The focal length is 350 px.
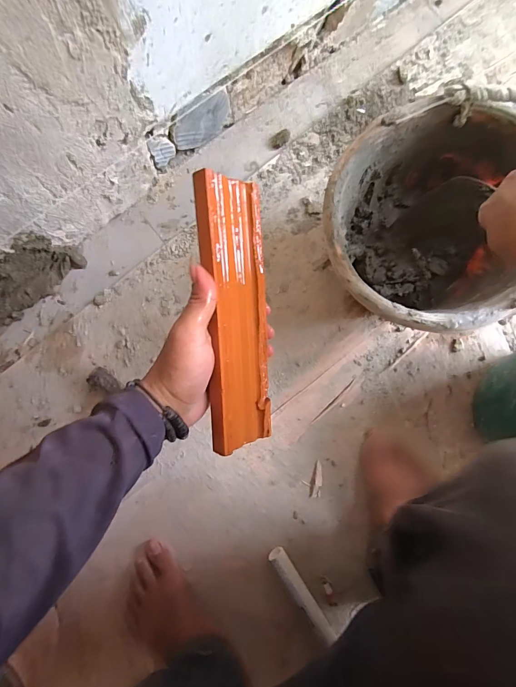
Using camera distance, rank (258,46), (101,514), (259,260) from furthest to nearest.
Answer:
1. (258,46)
2. (259,260)
3. (101,514)

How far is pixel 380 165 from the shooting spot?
40.5cm

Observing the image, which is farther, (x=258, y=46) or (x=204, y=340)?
(x=258, y=46)

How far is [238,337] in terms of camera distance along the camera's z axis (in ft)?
0.981

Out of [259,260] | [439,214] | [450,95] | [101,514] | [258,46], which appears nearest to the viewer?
[101,514]

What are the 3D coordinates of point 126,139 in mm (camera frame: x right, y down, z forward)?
(-159, -247, 418)

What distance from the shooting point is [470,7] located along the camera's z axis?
1.877ft

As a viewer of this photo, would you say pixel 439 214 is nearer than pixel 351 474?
Yes

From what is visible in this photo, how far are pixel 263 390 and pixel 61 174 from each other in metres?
0.336

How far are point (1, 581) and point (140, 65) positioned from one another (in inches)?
17.53

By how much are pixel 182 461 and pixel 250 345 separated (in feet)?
0.873

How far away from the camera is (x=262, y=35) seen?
0.434 meters

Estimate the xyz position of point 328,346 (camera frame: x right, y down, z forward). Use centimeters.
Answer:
(10.5, 0.5, 51.3)

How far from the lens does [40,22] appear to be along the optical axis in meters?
0.268

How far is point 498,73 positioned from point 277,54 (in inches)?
14.34

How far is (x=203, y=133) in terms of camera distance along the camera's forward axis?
52.6 cm

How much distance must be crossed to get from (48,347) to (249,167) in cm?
40.7

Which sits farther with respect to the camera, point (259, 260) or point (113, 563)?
point (113, 563)

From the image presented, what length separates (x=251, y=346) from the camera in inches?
12.38

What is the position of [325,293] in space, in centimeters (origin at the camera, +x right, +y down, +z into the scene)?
(10.2, -7.5, 52.0)

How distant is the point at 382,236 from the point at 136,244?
35.7 cm

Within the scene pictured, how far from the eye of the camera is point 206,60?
1.336 feet

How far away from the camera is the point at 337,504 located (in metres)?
0.499
